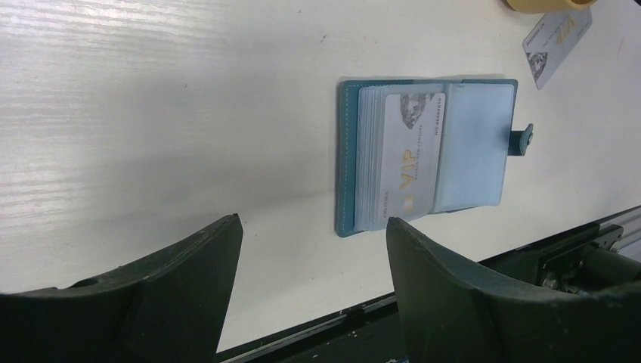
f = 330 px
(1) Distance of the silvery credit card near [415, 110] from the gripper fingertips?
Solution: about 10.9 centimetres
